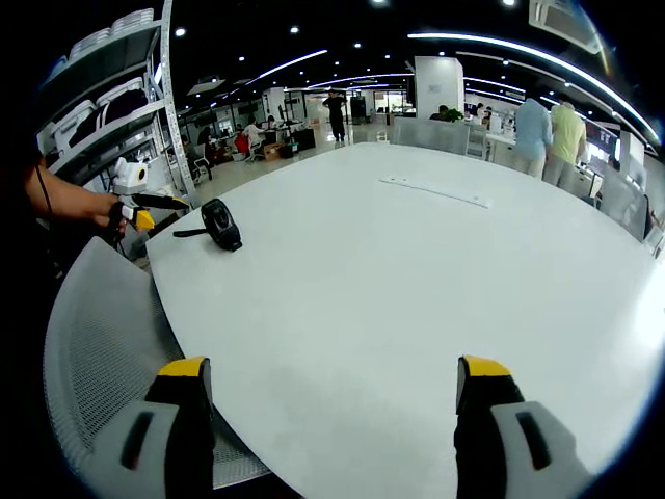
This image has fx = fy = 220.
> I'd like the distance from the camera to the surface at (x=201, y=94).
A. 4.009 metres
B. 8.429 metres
A
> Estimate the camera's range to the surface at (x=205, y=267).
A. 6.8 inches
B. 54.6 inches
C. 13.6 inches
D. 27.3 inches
C
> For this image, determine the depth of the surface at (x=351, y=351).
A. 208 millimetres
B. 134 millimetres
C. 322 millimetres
A
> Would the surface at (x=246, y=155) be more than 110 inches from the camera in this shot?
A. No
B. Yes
B
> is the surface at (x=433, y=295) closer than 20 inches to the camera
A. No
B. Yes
B
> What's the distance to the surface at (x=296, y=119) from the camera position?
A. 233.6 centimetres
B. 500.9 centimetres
B
